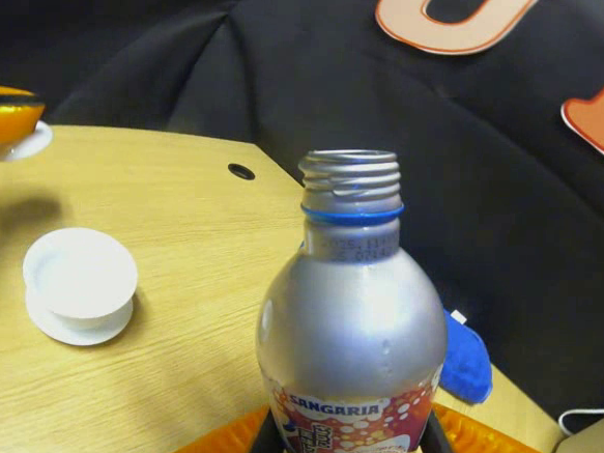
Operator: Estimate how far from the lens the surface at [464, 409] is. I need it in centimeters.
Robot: The depth is 30.2 cm.
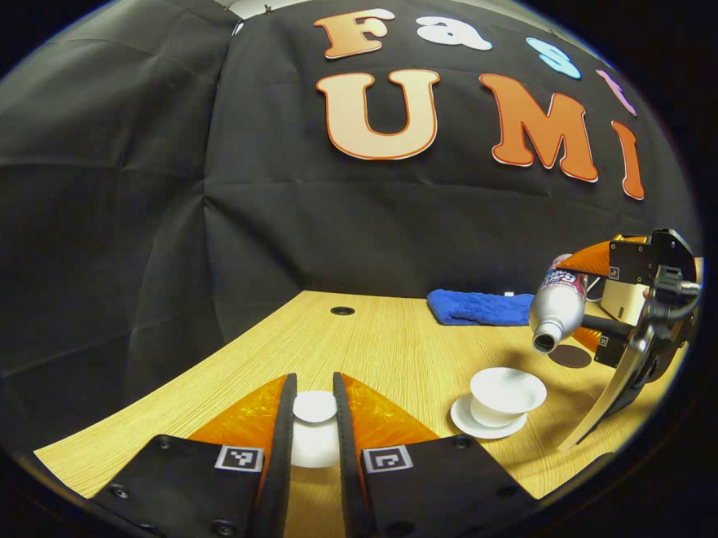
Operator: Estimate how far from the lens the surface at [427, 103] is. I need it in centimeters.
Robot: The depth is 53.5 cm.
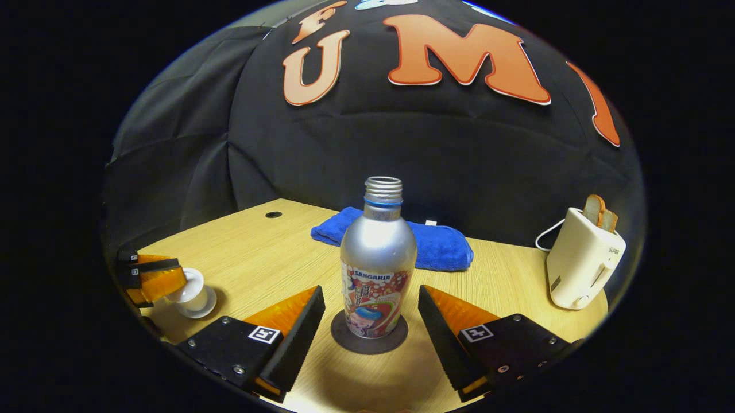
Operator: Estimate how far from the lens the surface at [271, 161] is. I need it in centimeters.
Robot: The depth is 47.6 cm.
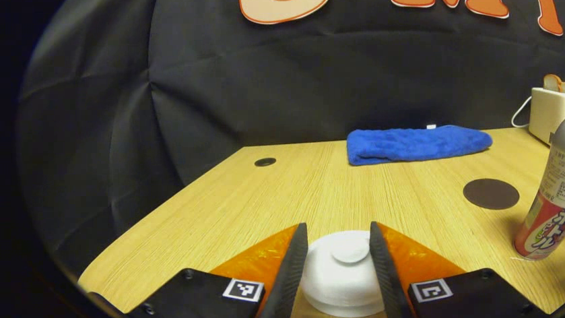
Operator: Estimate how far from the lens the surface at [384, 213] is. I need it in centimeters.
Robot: The depth is 25.1 cm.
